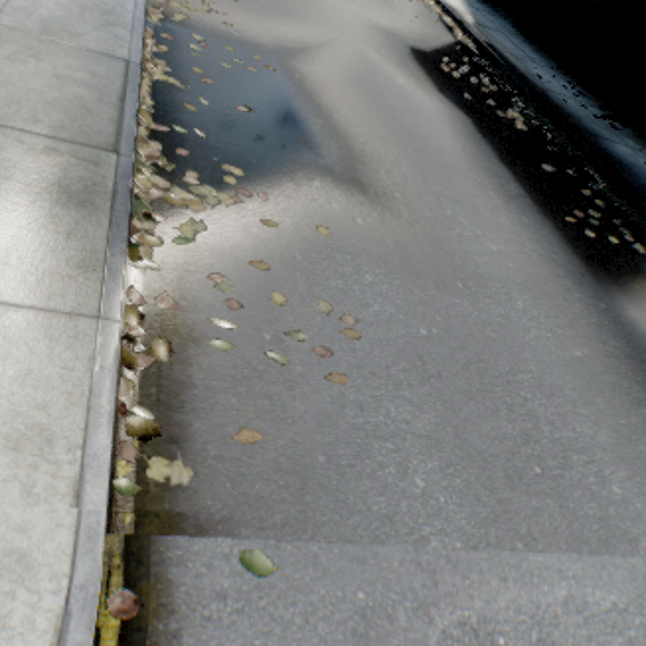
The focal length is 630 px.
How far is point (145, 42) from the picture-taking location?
23.0 feet

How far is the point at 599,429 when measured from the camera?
549cm

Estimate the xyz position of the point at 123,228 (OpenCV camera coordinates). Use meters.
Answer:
(-1.44, -0.70, 4.40)

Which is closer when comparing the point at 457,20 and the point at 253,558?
the point at 253,558

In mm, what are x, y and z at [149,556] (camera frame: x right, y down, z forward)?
(-846, 1076, 3235)

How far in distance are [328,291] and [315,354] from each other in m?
0.76

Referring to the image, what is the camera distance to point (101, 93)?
218 inches

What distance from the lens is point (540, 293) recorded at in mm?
6705

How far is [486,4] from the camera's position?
57.9 ft

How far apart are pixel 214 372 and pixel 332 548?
1.24 metres

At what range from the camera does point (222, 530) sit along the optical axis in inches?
137

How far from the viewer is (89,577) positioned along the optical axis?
2.86 meters

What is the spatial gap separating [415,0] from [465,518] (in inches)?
571

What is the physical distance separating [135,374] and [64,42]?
4087 millimetres

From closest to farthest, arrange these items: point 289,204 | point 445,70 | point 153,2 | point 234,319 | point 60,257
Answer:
point 60,257, point 234,319, point 289,204, point 153,2, point 445,70

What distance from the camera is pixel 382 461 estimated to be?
4269mm

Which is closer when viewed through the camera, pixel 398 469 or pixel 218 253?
pixel 398 469

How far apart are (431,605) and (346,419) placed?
3.73 feet

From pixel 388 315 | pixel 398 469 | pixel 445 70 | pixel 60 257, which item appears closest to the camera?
pixel 60 257

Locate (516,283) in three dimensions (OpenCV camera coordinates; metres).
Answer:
(1.96, -0.46, 6.65)

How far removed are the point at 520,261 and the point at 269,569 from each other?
15.5 ft

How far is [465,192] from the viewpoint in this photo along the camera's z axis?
7.77 metres

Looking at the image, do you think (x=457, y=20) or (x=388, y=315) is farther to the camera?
(x=457, y=20)
